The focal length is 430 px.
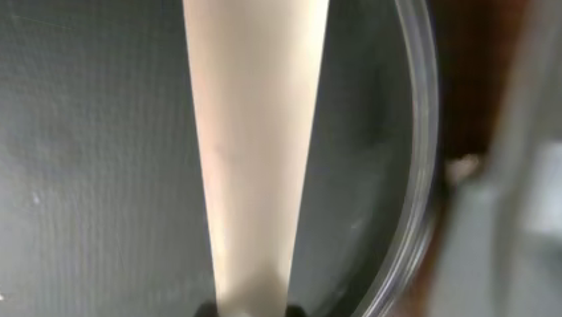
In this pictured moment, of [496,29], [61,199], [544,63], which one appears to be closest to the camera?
[544,63]

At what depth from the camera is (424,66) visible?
169 mm

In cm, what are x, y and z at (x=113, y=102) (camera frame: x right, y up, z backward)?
(-7.8, 2.6, -19.5)

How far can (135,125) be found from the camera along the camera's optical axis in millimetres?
198

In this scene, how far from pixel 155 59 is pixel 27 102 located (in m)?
0.070

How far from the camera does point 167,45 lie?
0.603ft

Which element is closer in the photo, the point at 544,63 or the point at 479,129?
the point at 544,63

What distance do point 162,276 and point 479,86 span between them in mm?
177

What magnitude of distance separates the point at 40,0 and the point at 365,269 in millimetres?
195

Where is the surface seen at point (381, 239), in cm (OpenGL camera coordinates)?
(4.7, -3.8, -20.7)

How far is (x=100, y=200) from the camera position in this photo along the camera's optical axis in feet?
0.699

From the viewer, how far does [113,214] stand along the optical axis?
21.6cm

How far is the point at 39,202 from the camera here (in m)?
0.217

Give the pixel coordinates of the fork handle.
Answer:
[252, 104]

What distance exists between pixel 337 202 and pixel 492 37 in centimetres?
9.1

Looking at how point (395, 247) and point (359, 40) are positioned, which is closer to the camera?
point (359, 40)

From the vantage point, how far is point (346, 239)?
0.208 meters

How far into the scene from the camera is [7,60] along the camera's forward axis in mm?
191
